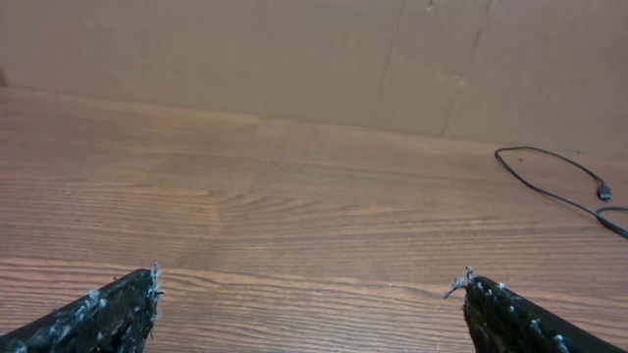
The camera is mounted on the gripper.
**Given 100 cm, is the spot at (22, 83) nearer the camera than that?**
yep

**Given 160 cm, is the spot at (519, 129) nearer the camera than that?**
yep

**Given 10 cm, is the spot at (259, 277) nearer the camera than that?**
nope

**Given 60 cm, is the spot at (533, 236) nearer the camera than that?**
yep

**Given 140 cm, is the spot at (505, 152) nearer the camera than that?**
yep

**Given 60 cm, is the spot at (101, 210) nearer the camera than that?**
yep

